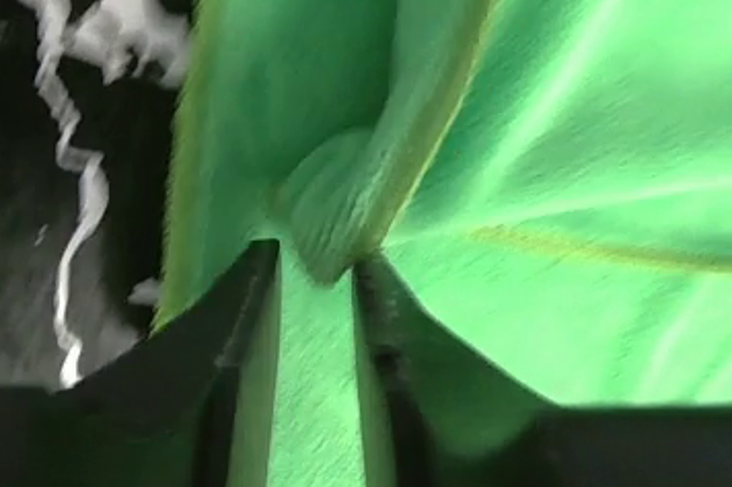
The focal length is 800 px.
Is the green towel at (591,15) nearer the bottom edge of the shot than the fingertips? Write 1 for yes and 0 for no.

0.

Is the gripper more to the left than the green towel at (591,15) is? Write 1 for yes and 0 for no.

1

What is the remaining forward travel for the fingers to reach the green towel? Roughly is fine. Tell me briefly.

Around 3 centimeters forward.

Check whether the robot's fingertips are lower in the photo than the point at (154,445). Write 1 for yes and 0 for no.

0.

